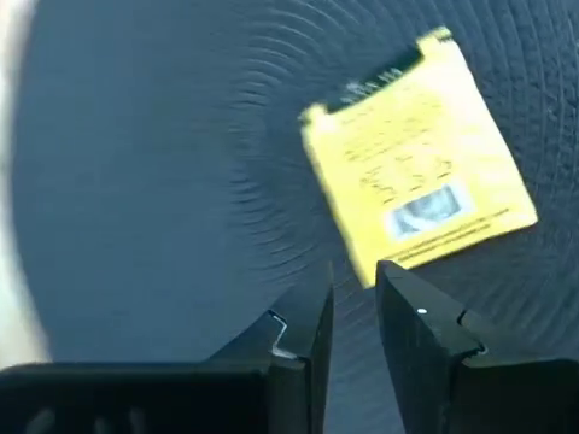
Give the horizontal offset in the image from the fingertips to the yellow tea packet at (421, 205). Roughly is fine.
right by 1 inch
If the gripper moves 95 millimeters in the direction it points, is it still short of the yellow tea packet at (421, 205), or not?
no
